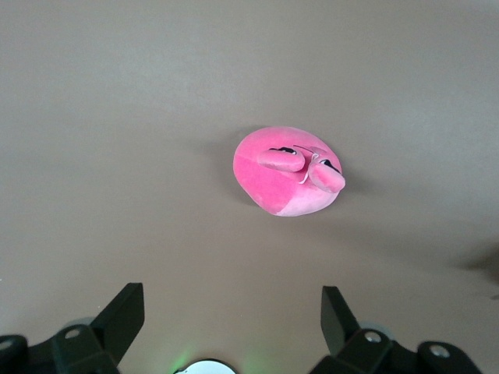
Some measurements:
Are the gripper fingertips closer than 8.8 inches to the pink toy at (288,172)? no
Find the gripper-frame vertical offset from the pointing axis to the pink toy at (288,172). 2.5 inches up
